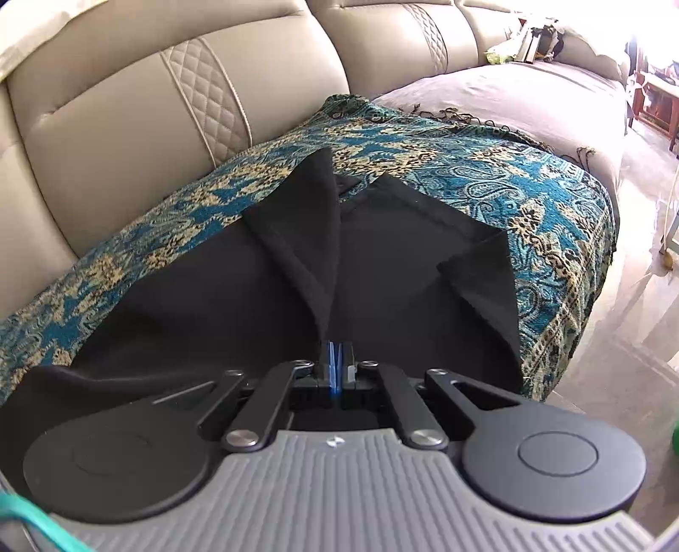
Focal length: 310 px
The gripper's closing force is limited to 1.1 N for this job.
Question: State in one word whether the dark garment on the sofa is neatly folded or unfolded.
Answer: Unfolded

Question: Point (77, 274) — depth? Give it in m. Digits only.
Answer: 0.297

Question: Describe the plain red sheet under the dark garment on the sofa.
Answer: It's patterned blue and gold, not plain red.

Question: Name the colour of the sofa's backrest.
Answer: The sofa's backrest is beige.

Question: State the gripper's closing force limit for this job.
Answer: The gripper's closing force limit is 1.1 N.

